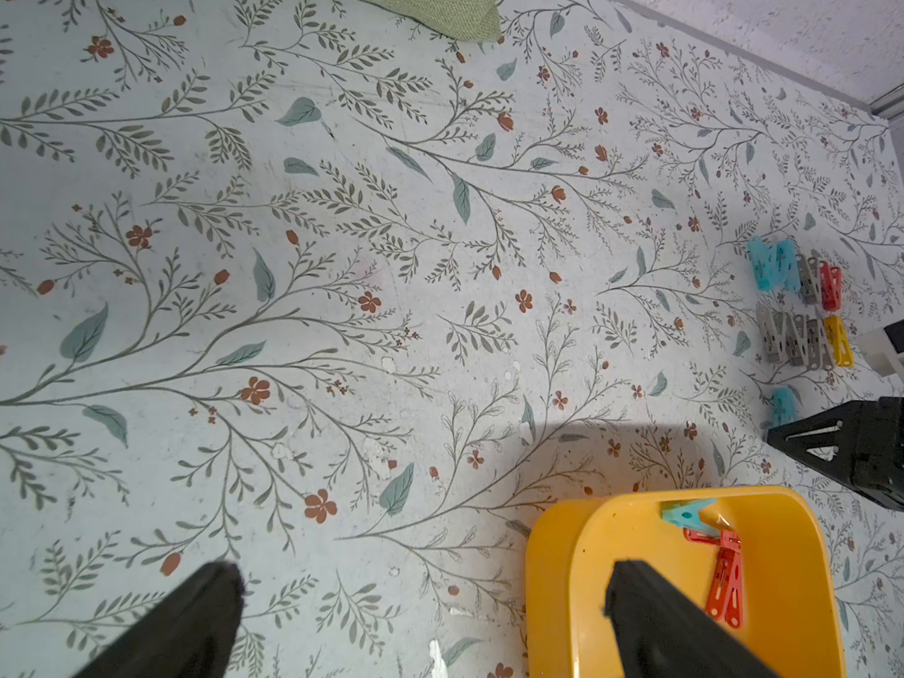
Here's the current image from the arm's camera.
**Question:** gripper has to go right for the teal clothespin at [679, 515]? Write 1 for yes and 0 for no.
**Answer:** 1

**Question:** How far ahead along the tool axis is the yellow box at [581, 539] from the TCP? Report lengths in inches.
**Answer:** 4.3

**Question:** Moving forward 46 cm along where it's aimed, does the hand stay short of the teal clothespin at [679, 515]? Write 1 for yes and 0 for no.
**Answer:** 0

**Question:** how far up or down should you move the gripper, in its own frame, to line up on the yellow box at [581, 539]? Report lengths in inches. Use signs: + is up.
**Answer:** -4.6

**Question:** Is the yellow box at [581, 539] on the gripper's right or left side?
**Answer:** right

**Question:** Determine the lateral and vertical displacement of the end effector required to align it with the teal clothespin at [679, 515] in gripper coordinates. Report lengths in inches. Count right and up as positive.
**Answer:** [8.4, -7.7]

